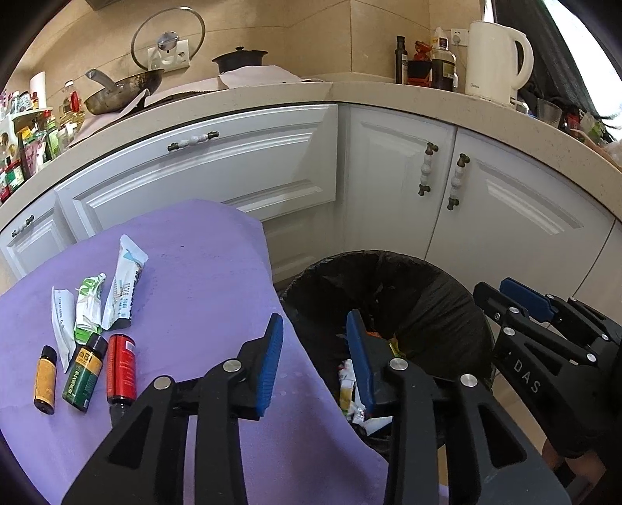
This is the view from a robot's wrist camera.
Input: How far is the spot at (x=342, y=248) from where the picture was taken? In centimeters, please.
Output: 88.8
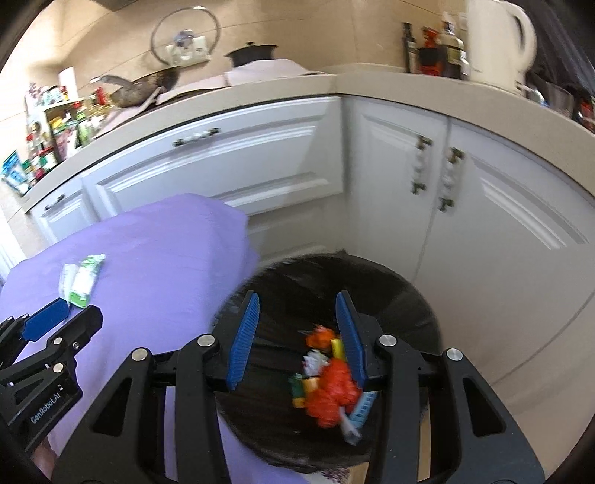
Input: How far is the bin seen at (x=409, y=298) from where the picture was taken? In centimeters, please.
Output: 26.0
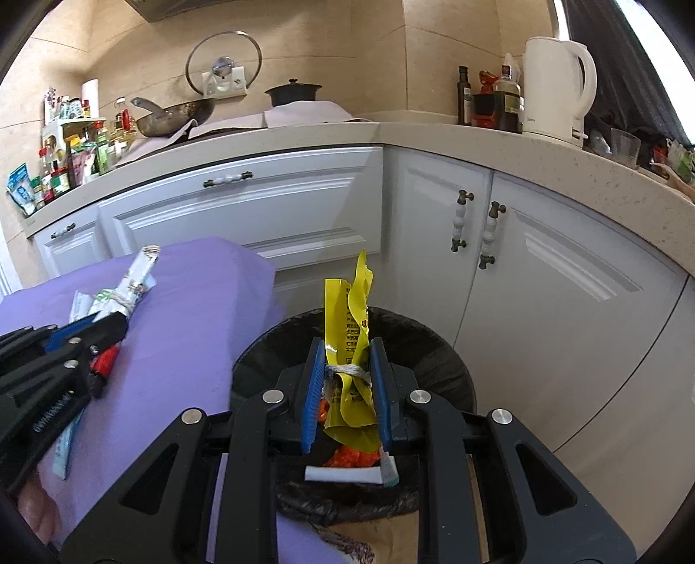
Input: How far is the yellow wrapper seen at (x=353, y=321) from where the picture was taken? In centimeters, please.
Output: 12.2
